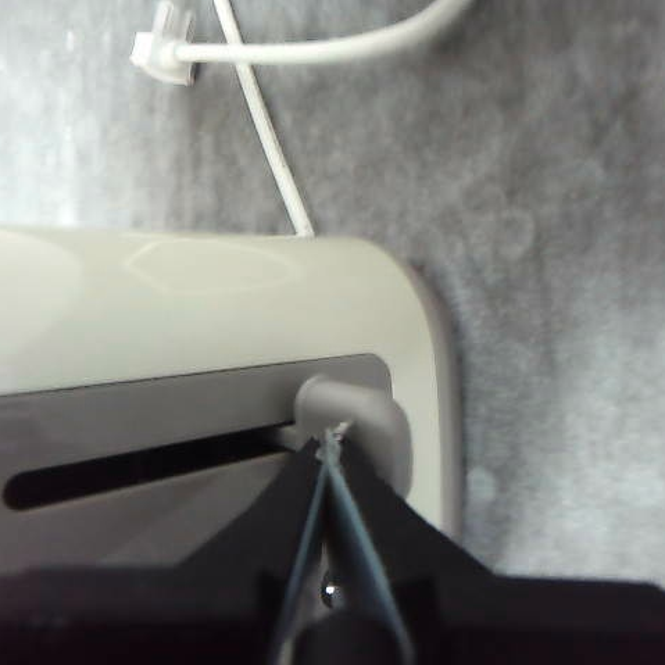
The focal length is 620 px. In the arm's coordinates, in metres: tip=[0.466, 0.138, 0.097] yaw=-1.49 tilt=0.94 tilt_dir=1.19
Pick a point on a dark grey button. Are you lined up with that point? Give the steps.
Dark grey button: at (353, 414)
Going straight down, the gripper lands at: (386, 443)
Error right in the image ≈ -0.004 m
Error up in the image ≈ 0.007 m
Image right, in the arm's axes = (cos(yaw), sin(yaw)) = (cos(-1.49), sin(-1.49)) = (0.081, -0.997)
Image up, in the arm's axes = (-sin(yaw), cos(yaw)) = (0.997, 0.081)
Move = error right · image right + error up · image up = -0.004 · (0.081, -0.997) + 0.007 · (0.997, 0.081) = (0.007, 0.005) m
Target = tip + move = (0.466, 0.138) + (0.007, 0.005) = (0.473, 0.143) m
Distance to move = √(0.007² + 0.005²) = 0.009 m
Lined up (within 0.02 m)? 0.009 < 0.02, so yes
